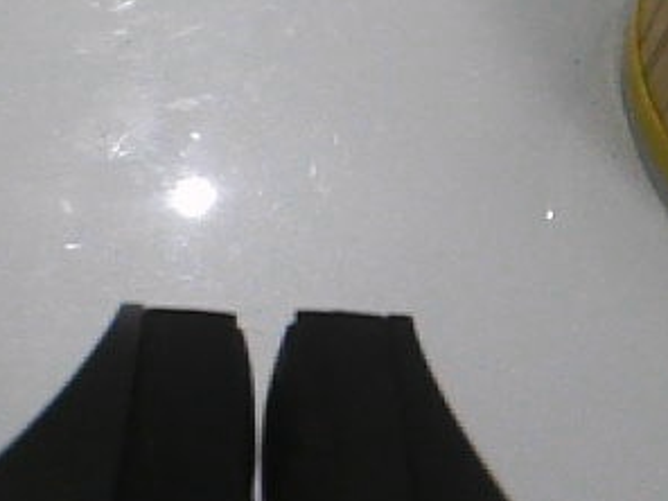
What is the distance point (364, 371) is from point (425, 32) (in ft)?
1.198

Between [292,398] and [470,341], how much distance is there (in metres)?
0.297

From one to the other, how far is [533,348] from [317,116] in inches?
4.68

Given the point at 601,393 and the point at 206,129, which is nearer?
the point at 601,393

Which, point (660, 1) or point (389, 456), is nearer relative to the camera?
point (389, 456)

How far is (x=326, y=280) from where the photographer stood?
0.395 m

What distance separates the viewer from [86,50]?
1.408 ft

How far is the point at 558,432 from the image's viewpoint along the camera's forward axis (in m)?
0.378

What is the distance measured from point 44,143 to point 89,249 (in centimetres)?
4.9

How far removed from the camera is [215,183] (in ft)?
1.338

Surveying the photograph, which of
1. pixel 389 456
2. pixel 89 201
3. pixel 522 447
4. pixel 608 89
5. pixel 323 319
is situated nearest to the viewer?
pixel 389 456

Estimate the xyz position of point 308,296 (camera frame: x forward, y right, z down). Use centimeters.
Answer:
(39.1, -0.9, 1.6)

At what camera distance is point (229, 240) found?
1.305ft

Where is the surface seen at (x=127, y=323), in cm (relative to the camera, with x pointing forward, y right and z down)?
(10.6, -2.0, 0.7)

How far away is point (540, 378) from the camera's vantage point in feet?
1.268

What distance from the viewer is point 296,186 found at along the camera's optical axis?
41.1 centimetres

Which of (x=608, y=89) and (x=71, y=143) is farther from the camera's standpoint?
(x=608, y=89)

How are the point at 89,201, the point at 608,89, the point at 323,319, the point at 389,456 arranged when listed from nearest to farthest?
the point at 389,456
the point at 323,319
the point at 89,201
the point at 608,89

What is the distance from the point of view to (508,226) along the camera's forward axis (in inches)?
16.26

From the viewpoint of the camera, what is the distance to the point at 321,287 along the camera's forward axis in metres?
0.393

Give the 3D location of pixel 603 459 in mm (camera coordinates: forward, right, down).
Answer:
(376, 87, 67)

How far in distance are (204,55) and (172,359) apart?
0.347m

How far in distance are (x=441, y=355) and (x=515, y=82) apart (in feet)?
0.408
